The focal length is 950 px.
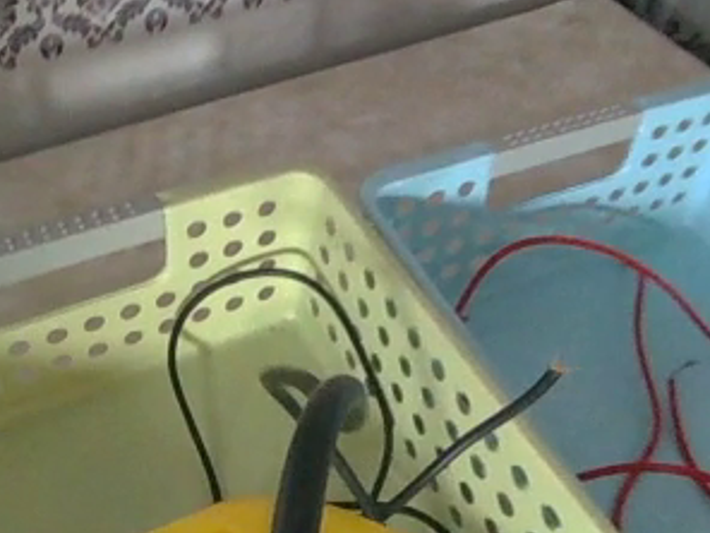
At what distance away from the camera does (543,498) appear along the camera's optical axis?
0.944ft

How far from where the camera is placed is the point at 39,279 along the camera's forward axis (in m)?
0.33

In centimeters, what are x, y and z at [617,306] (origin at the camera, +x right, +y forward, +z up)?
(11.9, 44.5, -1.7)

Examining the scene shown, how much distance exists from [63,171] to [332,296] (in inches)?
6.94

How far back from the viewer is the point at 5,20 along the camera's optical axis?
17.61 inches

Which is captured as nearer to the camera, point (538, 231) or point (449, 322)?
point (449, 322)

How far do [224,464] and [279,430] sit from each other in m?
0.03

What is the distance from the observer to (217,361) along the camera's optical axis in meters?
0.39

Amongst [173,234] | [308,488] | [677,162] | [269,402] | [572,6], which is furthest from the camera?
[572,6]

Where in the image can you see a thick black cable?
[313,426]

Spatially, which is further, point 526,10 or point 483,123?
point 526,10

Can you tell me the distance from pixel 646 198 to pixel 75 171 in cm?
28.0

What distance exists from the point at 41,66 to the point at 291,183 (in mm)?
196

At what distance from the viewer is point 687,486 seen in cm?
38.3

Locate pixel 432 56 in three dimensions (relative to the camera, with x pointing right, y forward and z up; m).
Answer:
(0.047, 0.576, 0.129)

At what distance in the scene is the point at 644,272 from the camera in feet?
1.44

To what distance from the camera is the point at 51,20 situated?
46.2cm

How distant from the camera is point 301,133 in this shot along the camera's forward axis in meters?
0.51
